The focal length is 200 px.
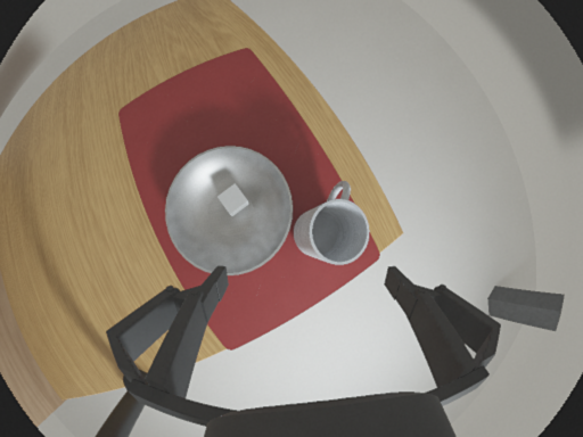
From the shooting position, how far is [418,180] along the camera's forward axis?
141.0cm

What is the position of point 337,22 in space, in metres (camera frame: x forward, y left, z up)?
(1.481, -0.510, 2.171)

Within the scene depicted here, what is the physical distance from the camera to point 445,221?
4.717ft

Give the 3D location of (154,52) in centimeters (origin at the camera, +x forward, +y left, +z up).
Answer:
(29.3, 32.6, 39.3)

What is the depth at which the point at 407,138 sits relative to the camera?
1431 millimetres

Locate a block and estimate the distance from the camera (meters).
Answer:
(233, 199), 0.268 meters

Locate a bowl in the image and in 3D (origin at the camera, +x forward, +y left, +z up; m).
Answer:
[213,224], at (0.290, 0.116, -0.009)

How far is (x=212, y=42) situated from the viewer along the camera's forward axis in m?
0.319

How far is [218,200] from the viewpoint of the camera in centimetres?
29.4

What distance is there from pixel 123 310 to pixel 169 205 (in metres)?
0.224

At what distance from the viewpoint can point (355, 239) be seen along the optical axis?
0.256 metres

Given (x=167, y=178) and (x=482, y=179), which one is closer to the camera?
(x=167, y=178)

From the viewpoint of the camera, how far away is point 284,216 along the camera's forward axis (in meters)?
0.279

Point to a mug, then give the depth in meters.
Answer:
[334, 229], 0.321 meters

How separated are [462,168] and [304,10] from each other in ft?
7.951

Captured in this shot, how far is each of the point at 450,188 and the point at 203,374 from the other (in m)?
2.511

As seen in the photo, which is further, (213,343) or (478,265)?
(478,265)

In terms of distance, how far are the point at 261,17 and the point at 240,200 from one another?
2.263 metres

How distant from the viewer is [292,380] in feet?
3.658

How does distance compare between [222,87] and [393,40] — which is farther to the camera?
[393,40]
